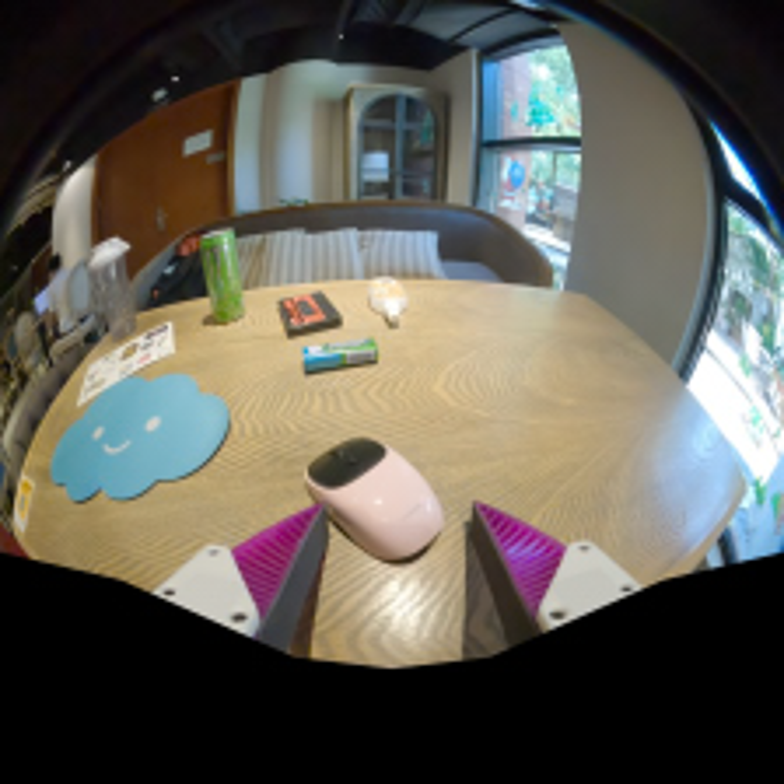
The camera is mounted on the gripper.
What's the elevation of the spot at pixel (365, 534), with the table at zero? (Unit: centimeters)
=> 1.9 cm.
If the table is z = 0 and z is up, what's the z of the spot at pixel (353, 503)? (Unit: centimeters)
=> 3.0 cm.
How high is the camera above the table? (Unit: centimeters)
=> 19.3 cm.
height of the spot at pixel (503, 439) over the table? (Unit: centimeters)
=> 0.0 cm.
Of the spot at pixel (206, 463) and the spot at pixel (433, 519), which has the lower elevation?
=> The spot at pixel (206, 463).
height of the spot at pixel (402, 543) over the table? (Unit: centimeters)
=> 1.8 cm.
